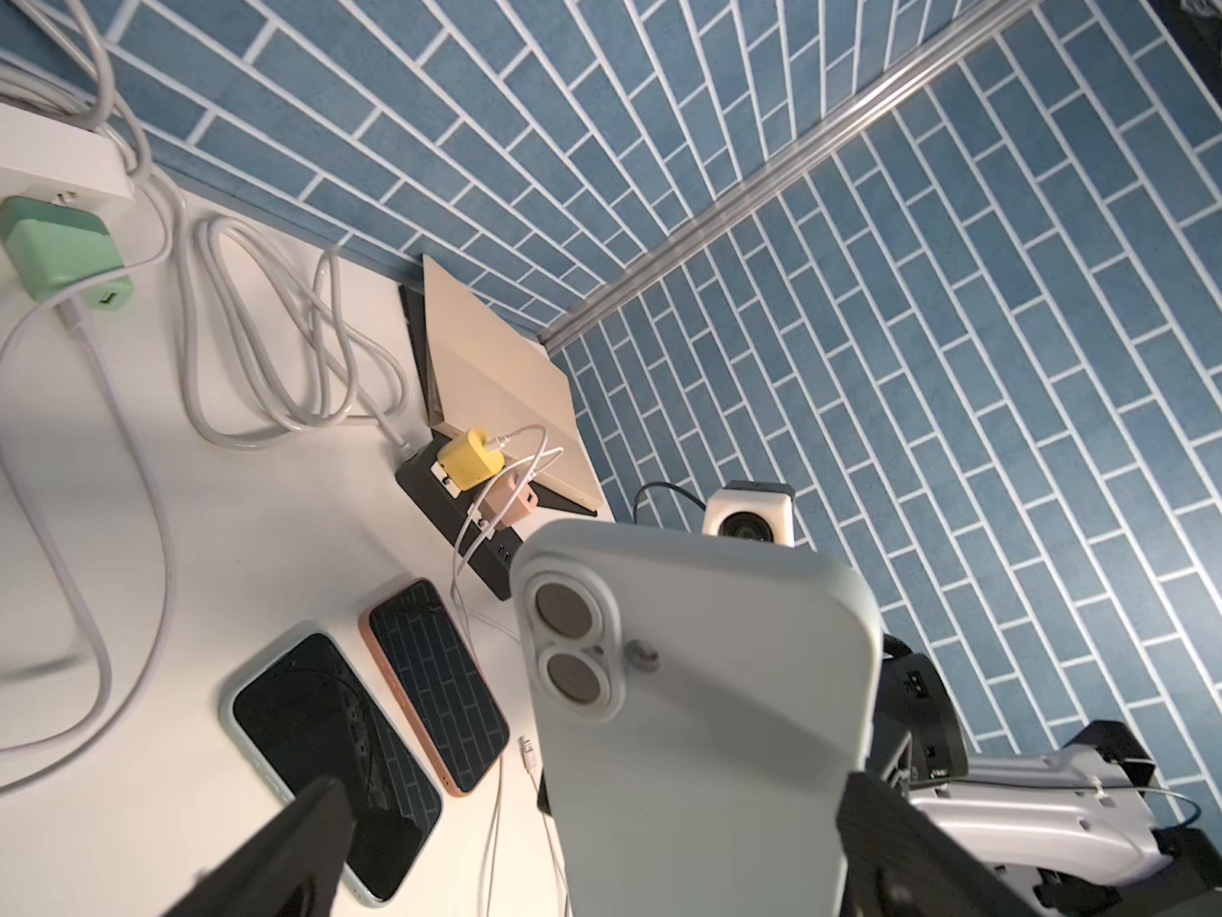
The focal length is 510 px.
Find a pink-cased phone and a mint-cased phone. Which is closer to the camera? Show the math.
Pink-cased phone: pixel (438, 682), depth ~ 38.8 cm
Mint-cased phone: pixel (331, 755), depth ~ 30.7 cm
Comparison: 30.7 < 38.8
Closer: mint-cased phone
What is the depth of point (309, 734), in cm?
30.2
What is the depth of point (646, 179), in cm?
65.7
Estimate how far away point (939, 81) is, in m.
0.667
